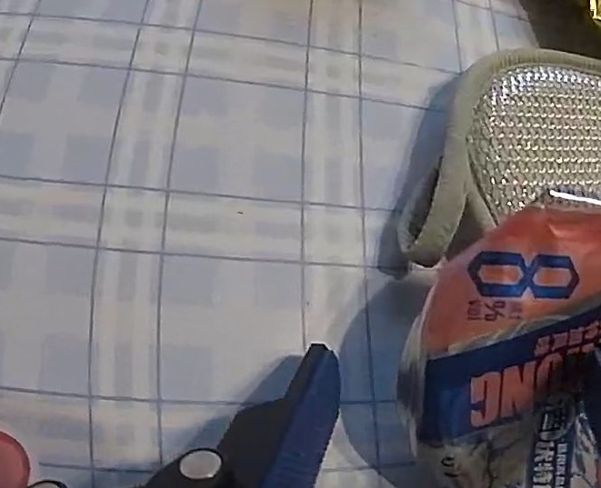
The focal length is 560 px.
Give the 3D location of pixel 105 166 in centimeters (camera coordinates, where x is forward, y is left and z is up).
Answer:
(13.5, 5.0, 1.8)

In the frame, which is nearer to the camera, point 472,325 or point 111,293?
point 472,325

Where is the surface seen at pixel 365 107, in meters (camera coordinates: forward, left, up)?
(0.158, -0.018, 0.039)

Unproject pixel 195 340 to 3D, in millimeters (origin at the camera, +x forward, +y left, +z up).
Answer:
(127, 25, -22)

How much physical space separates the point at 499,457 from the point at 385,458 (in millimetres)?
29

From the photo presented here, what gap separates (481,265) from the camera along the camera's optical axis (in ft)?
0.343

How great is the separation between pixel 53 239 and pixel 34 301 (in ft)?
0.050

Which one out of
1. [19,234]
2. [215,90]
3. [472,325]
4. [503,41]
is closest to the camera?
[472,325]

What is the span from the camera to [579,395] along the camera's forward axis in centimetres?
11.2

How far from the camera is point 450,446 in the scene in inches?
4.20

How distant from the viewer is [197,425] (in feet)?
0.398

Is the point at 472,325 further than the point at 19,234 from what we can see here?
No

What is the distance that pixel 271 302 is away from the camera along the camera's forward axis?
13.4cm

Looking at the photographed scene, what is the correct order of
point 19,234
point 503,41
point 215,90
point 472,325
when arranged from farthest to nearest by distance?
point 503,41
point 215,90
point 19,234
point 472,325

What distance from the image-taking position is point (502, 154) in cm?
14.2

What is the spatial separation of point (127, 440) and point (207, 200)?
0.198 feet

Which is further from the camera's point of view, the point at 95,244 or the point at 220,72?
the point at 220,72

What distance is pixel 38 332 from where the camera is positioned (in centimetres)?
12.0

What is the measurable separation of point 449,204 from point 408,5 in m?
0.082

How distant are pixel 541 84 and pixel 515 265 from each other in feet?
0.263

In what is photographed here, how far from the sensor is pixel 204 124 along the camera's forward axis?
0.145 metres

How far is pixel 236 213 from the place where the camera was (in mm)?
139

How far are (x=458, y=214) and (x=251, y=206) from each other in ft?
0.170
